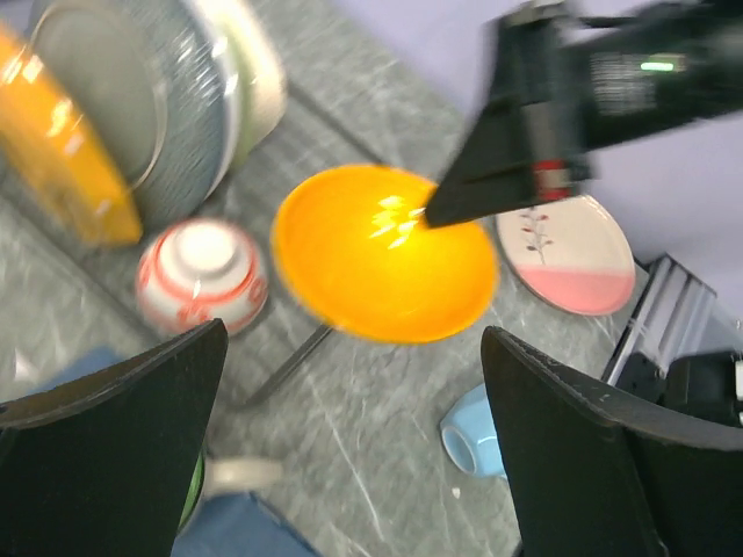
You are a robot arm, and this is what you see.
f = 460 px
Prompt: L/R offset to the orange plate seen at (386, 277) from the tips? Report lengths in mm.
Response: 15 mm to the right

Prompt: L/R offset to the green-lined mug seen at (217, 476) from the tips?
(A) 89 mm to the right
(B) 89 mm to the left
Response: (B)

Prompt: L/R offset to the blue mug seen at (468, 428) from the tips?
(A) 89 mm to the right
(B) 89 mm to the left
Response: (A)

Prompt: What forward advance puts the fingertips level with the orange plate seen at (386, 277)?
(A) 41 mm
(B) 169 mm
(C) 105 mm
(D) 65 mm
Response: (C)

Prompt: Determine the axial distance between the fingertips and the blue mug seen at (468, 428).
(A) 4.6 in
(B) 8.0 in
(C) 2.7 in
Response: (C)

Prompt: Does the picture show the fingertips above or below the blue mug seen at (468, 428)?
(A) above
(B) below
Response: (A)

